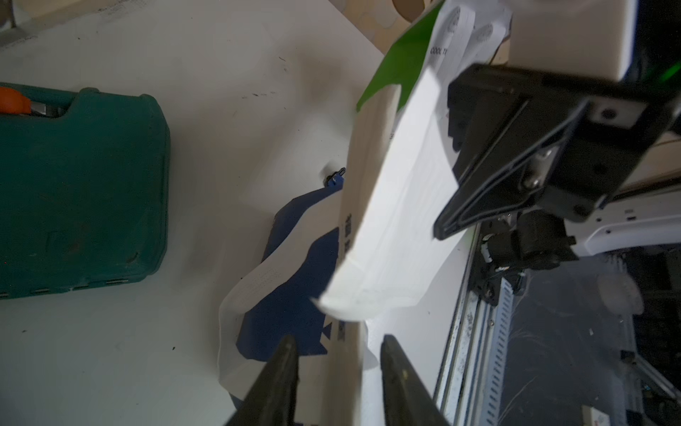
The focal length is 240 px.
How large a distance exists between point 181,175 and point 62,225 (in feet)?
0.397

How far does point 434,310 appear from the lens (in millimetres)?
408

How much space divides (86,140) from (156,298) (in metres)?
0.165

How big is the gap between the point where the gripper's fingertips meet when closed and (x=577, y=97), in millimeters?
166

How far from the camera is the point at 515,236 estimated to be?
1.472ft

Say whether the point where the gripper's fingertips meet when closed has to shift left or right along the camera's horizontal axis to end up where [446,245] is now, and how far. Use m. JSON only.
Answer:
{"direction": "right", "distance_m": 0.070}

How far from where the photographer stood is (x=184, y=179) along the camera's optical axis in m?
0.308

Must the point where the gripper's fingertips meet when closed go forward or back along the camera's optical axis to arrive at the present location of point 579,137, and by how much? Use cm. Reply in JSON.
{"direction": "forward", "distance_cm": 4.0}

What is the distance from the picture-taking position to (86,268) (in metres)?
0.207

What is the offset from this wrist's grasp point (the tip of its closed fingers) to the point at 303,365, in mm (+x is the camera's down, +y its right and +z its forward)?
(13, -16, 10)

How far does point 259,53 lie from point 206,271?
1.148 ft

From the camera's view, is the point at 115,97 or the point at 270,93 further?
the point at 270,93

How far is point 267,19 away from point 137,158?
0.359 meters

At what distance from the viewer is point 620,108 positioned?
0.117 m

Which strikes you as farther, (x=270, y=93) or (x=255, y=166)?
(x=270, y=93)

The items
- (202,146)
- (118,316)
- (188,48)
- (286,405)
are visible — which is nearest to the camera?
(286,405)

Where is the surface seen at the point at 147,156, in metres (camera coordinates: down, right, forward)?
(-0.055, -0.202, 0.249)

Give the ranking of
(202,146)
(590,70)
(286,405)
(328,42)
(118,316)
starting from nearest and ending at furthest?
1. (286,405)
2. (590,70)
3. (118,316)
4. (202,146)
5. (328,42)

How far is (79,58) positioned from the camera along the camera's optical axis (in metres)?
0.301

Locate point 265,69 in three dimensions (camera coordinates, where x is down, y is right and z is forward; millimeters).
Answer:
(-230, -128, 410)

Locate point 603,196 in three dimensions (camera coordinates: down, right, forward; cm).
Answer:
(-0.9, 15.3, 13.7)

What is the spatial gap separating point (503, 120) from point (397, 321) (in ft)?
1.037

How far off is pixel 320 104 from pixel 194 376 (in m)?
0.411

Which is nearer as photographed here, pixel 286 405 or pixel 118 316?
pixel 286 405

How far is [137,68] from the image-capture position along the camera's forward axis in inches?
12.82

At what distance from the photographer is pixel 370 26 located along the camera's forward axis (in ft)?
1.974

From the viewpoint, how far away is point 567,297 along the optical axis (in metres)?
0.566
